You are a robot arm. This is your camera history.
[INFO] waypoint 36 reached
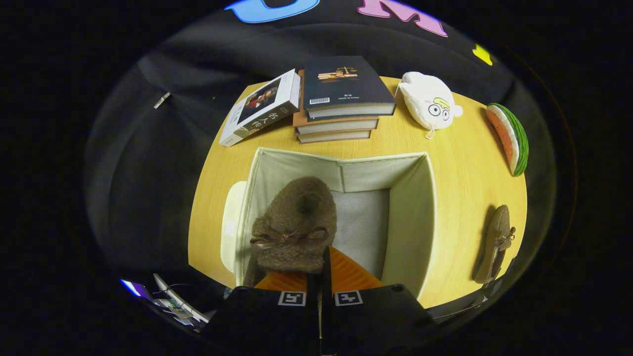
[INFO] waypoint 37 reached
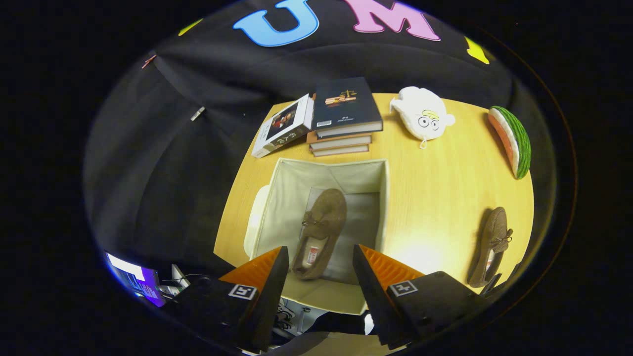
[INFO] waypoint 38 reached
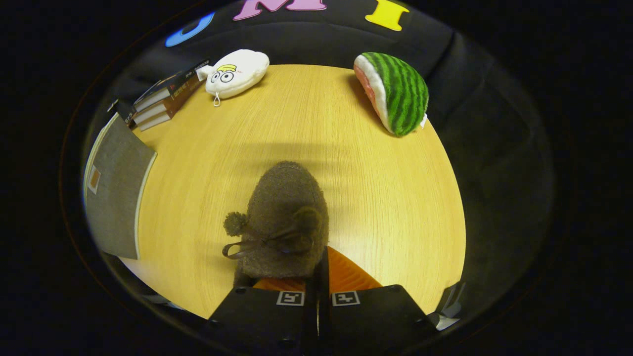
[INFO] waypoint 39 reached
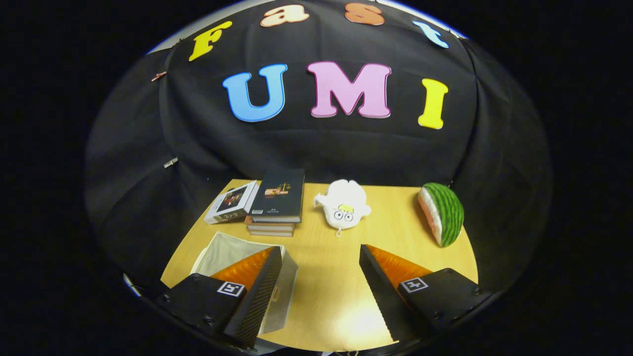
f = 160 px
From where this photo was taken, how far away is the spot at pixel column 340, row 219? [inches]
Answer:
20.2
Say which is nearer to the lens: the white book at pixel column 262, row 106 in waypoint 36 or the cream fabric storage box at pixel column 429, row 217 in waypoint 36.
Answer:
cream fabric storage box
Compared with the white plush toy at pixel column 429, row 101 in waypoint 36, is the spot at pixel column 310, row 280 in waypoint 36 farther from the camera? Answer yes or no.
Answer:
No
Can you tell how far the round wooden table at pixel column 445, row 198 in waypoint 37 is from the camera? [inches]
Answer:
12.2
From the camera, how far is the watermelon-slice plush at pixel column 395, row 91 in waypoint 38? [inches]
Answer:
8.5
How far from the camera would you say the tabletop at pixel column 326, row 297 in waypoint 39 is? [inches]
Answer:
13.2
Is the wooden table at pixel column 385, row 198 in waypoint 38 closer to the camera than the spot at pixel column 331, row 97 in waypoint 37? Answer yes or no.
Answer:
Yes
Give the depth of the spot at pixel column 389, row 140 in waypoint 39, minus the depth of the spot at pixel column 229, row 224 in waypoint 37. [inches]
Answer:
7.6
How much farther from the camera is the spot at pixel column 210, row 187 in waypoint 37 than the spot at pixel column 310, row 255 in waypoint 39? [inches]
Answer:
12.6
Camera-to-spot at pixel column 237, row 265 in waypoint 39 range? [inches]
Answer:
3.9
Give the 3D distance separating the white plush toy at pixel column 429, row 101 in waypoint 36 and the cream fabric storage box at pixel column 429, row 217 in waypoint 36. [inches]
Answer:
12.5
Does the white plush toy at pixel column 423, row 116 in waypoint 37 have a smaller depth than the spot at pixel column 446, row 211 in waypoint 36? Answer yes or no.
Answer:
No
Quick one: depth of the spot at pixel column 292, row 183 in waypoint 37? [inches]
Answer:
12.9
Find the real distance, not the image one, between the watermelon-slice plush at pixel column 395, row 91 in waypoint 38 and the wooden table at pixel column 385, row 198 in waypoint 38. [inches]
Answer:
8.3
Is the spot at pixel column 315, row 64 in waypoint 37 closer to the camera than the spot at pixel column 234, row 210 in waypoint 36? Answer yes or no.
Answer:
No
